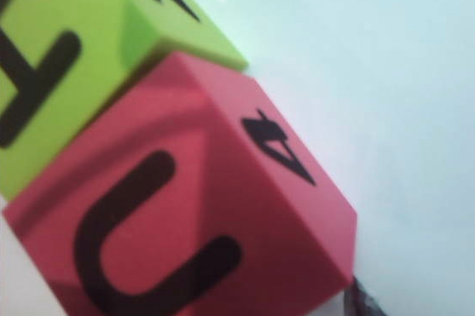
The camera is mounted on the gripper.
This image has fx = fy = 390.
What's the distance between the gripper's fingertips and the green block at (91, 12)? 0.068 m.
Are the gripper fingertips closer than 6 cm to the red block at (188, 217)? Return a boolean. True
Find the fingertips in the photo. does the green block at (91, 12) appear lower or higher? Higher.
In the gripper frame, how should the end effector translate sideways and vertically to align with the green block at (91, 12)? Left: 0.025 m, up: 0.063 m.
